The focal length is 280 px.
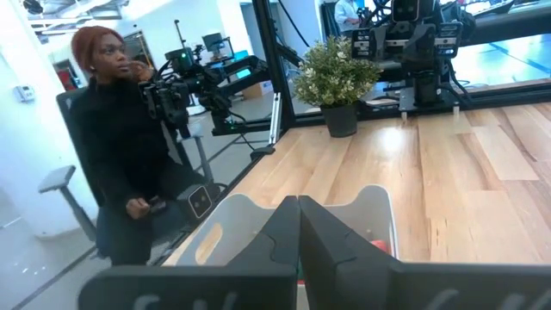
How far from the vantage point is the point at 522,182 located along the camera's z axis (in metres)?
0.36

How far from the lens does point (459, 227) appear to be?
0.32 m

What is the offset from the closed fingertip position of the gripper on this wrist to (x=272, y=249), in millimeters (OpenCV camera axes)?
(-11, 3, -45)

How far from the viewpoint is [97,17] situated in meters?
4.41

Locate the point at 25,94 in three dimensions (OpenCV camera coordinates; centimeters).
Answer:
(-185.4, -46.3, 206.5)

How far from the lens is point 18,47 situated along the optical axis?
2.08 meters

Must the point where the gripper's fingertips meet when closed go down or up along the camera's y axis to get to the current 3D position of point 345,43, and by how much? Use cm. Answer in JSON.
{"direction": "up", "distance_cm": 24.4}

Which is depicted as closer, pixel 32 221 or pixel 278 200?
pixel 278 200

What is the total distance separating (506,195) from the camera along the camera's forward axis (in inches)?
13.65

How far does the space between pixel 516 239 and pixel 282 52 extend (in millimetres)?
606

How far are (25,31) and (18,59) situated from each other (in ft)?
0.90

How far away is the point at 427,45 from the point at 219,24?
473.7cm

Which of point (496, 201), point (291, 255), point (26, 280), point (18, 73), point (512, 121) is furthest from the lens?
point (18, 73)

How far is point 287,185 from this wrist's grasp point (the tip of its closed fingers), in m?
0.40

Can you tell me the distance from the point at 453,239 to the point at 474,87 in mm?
548

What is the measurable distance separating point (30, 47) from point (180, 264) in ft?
9.13

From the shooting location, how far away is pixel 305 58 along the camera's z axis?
59.9 centimetres

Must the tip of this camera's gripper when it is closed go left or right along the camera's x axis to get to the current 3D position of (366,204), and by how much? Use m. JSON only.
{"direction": "right", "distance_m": 0.090}

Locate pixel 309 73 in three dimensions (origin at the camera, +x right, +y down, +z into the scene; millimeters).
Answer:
(75, -171, 577)

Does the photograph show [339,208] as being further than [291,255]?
Yes

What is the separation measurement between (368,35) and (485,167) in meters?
0.30

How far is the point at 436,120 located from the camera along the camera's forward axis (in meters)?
0.61

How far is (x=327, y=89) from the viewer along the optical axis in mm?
573

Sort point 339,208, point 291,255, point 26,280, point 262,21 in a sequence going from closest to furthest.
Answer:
1. point 291,255
2. point 339,208
3. point 262,21
4. point 26,280

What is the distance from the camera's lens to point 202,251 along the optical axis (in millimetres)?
381

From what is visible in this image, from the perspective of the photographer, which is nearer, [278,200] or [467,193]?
[467,193]

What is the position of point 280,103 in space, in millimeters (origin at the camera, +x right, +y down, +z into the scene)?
(18, -143, 762)
